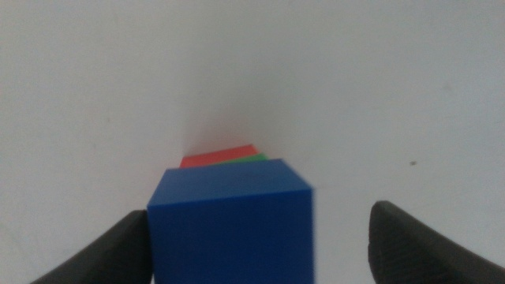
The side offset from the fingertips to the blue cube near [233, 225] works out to 1 centimeter left.
